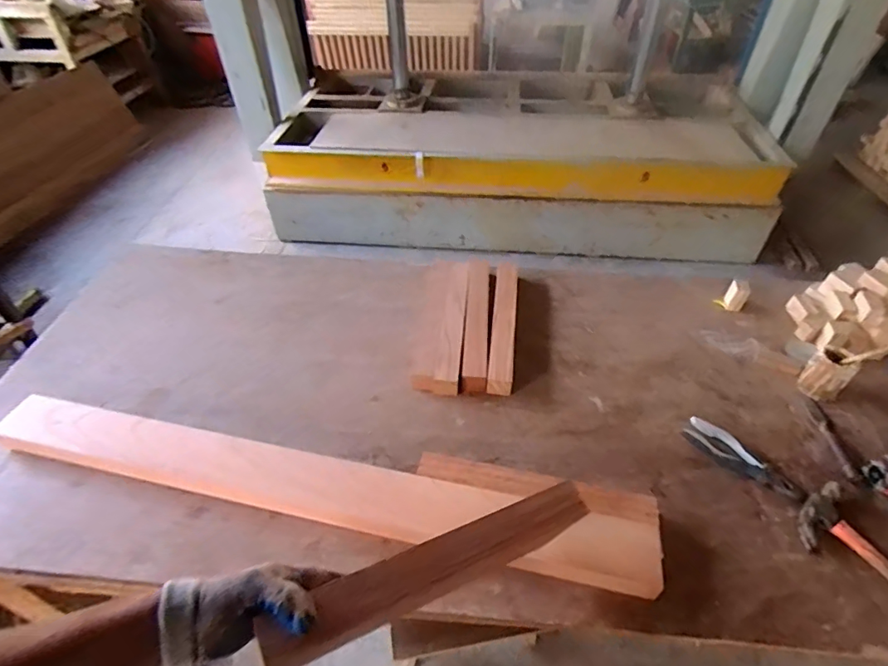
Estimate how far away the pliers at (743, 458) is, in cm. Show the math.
Opposite edges: (688, 420), (800, 501)
Real span parallel to the image plane ≈ 24.6 cm
Span in pixels = √((800 − 688)² + (501 − 420)²) = 138 px
Focal length ≈ 480 px
Distance = focal length × real span ÷ span in pixels = 480 × 24.6 ÷ 138 = 85.6 cm
